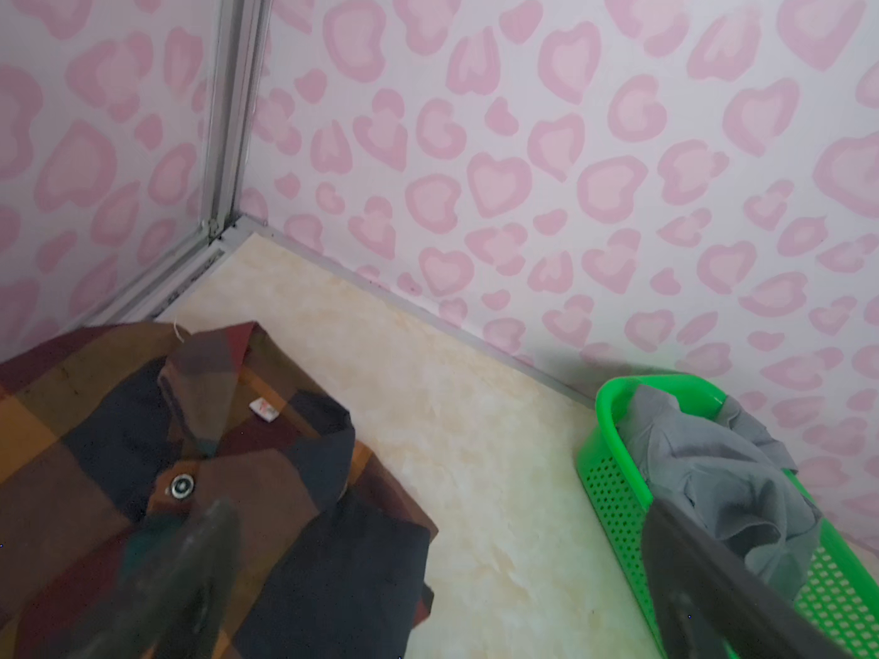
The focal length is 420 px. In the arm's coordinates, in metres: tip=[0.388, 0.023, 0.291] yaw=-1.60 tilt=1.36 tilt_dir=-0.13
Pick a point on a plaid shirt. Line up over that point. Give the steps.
Plaid shirt: pixel (10, 497)
Spot straight below the gripper: below the image
Error right in the image ≈ -0.148 m
Error up in the image ≈ 0.062 m
Image right, in the arm's axes = (cos(yaw), sin(yaw)) = (cos(-1.60), sin(-1.60)) = (-0.029, -1.000)
Image up, in the arm's axes = (-sin(yaw), cos(yaw)) = (1.000, -0.029)
Move = error right × image right + error up × image up = -0.148 × (-0.029, -1.000) + 0.062 × (1.000, -0.029) = (0.066, 0.146) m
Target = tip + move = (0.388, 0.023) + (0.066, 0.146) = (0.454, 0.169) m
Distance to move = √(0.066² + 0.146²) = 0.160 m
Lined up to begin with (within 0.02 m)? 0.160 ≥ 0.02, so no
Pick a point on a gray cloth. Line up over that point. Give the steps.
Gray cloth: pixel (705, 468)
Spot straight below the gripper: below the image
Error right in the image ≈ 0.342 m
Error up in the image ≈ 0.152 m
Image right, in the arm's axes = (cos(yaw), sin(yaw)) = (cos(-1.60), sin(-1.60)) = (-0.029, -1.000)
Image up, in the arm's axes = (-sin(yaw), cos(yaw)) = (1.000, -0.029)
Move = error right × image right + error up × image up = 0.342 × (-0.029, -1.000) + 0.152 × (1.000, -0.029) = (0.142, -0.346) m
Target = tip + move = (0.388, 0.023) + (0.142, -0.346) = (0.530, -0.323) m
Distance to move = √(0.142² + (-0.346)²) = 0.374 m
Lined up to begin with (within 0.02 m)? 0.374 ≥ 0.02, so no
